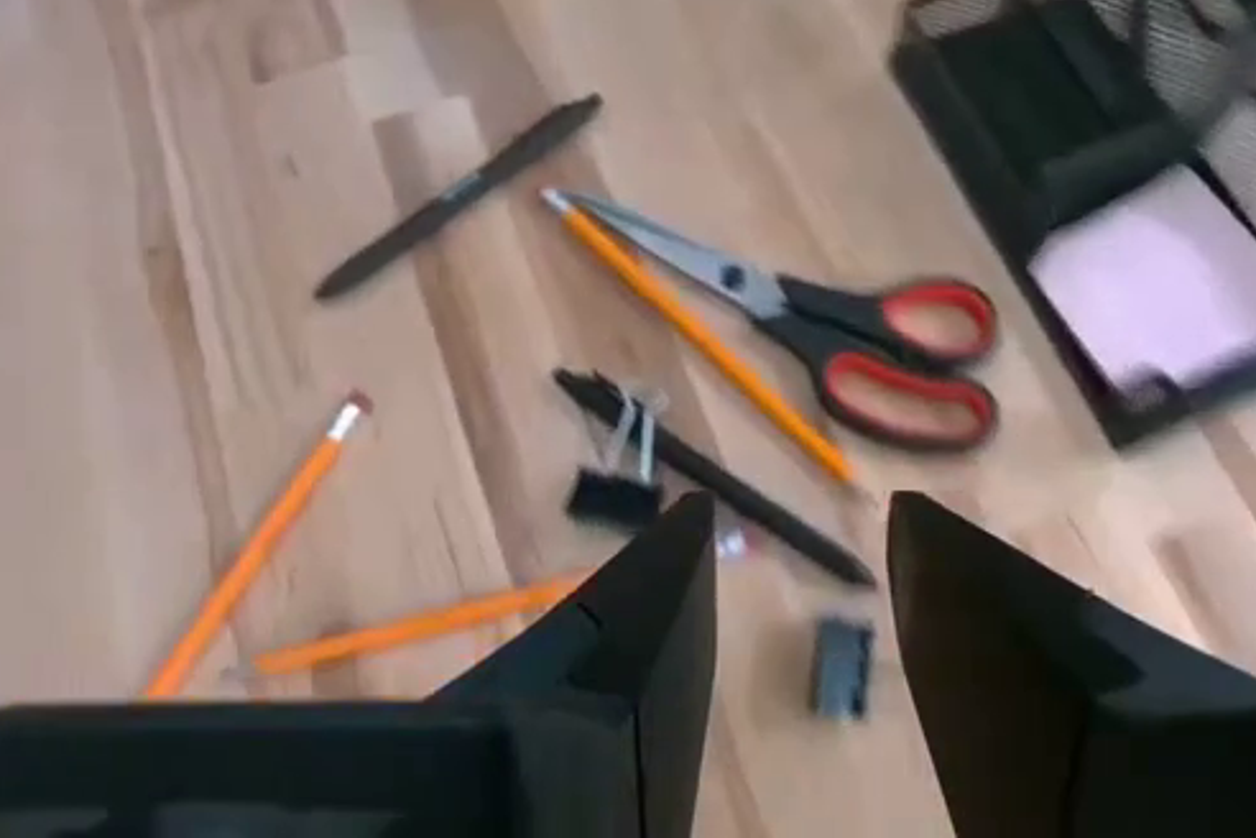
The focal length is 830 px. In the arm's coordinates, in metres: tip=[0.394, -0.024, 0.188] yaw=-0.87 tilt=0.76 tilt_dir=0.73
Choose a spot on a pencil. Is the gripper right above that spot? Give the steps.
Pencil: at (695, 338)
Spot straight below the gripper: (784, 652)
Gap right in the picture ≈ -0.032 m
Gap up in the picture ≈ 0.116 m
Picture right, in the arm's axes = (cos(yaw), sin(yaw)) = (cos(-0.87), sin(-0.87)) = (0.645, -0.764)
Picture up, in the arm's axes = (-sin(yaw), cos(yaw)) = (0.764, 0.645)
Move = gap right · picture right + gap up · picture up = -0.032 · (0.645, -0.764) + 0.116 · (0.764, 0.645) = (0.068, 0.099) m
New position = tip + move = (0.394, -0.024) + (0.068, 0.099) = (0.462, 0.075) m
Length of the move = √(0.068² + 0.099²) = 0.120 m
Lined up (within 0.02 m)? 0.120 ≥ 0.02, so no
